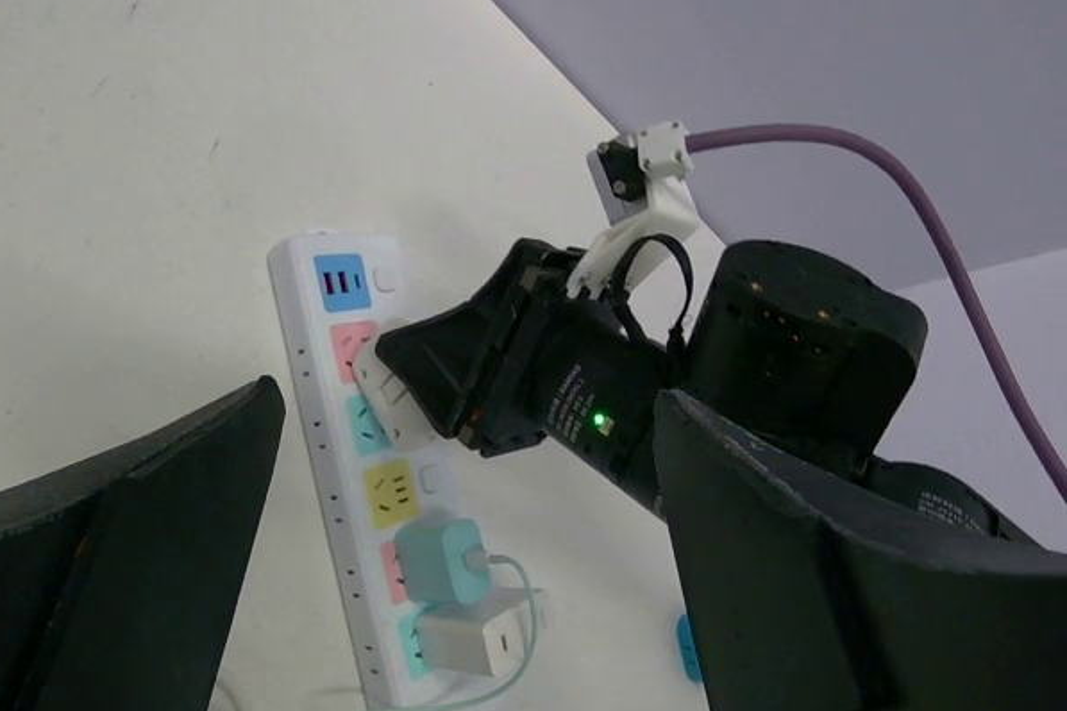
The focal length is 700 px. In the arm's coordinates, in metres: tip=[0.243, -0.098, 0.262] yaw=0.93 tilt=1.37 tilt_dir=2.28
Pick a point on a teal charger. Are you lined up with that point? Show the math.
Teal charger: pixel (433, 551)
Where the gripper would land if it went straight down: (70, 502)
Offset right in the image ≈ 0.166 m
Offset up in the image ≈ -0.012 m
Image right, in the arm's axes = (cos(yaw), sin(yaw)) = (cos(0.93), sin(0.93)) = (0.598, 0.802)
Image up, in the arm's axes = (-sin(yaw), cos(yaw)) = (-0.802, 0.598)
Move = offset right * image right + offset up * image up = 0.166 * (0.598, 0.802) + (-0.012) * (-0.802, 0.598) = (0.109, 0.126) m
Target = tip + move = (0.243, -0.098) + (0.109, 0.126) = (0.352, 0.028) m
Distance to move = sqrt(0.109^2 + 0.126^2) = 0.167 m
Lined up (within 0.02 m)? 0.167 >= 0.02, so no
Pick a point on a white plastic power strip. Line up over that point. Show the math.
White plastic power strip: pixel (338, 283)
Where the gripper would land if it went straight down: (70, 502)
Offset right in the image ≈ 0.104 m
Offset up in the image ≈ 0.135 m
Image right, in the arm's axes = (cos(yaw), sin(yaw)) = (cos(0.93), sin(0.93)) = (0.598, 0.802)
Image up, in the arm's axes = (-sin(yaw), cos(yaw)) = (-0.802, 0.598)
Move = offset right * image right + offset up * image up = 0.104 * (0.598, 0.802) + 0.135 * (-0.802, 0.598) = (-0.046, 0.164) m
Target = tip + move = (0.243, -0.098) + (-0.046, 0.164) = (0.197, 0.066) m
Distance to move = sqrt((-0.046)^2 + 0.164^2) = 0.170 m
Already lined up (within 0.02 m)? 0.170 >= 0.02, so no
